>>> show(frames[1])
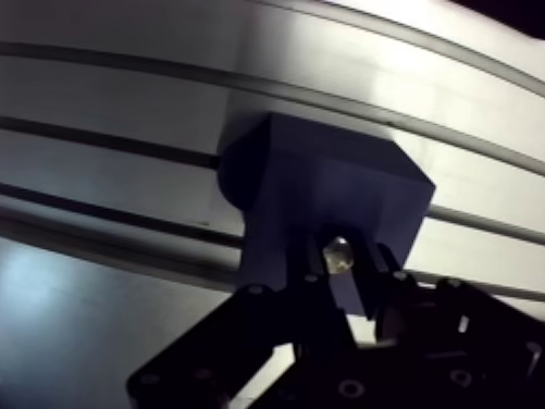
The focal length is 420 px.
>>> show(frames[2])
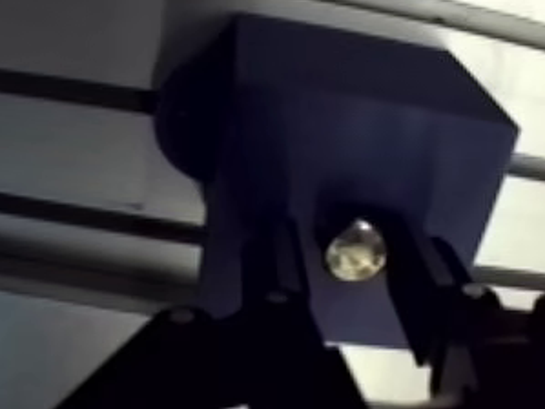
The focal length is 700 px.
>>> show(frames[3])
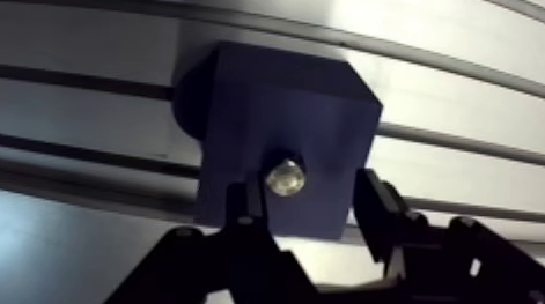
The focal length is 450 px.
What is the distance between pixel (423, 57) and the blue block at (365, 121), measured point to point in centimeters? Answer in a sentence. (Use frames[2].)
Pixel (423, 57) and the blue block at (365, 121) sit about 6.1 centimetres from each other.
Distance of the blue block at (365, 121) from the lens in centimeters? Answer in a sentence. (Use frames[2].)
The camera sees the blue block at (365, 121) at a depth of 16.8 centimetres.
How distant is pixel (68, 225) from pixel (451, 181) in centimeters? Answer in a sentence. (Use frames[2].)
The Euclidean distance from pixel (451, 181) to pixel (68, 225) measures 15.1 centimetres.
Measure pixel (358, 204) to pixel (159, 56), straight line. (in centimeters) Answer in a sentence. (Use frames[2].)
In the real scene, pixel (358, 204) and pixel (159, 56) are separated by 9.5 centimetres, point to point.
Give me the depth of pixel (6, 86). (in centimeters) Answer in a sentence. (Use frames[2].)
Pixel (6, 86) appears at a camera distance of 23.6 centimetres.
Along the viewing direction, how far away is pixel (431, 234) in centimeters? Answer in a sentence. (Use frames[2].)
Pixel (431, 234) lies at roughly 17.2 centimetres from the camera.
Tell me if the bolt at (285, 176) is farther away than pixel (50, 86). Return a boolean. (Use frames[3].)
False
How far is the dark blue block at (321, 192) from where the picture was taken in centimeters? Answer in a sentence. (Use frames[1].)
The dark blue block at (321, 192) lies at roughly 17.2 centimetres from the camera.
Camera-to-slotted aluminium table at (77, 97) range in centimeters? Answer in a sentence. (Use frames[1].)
Measured from the camera, the slotted aluminium table at (77, 97) is 22.3 centimetres away.
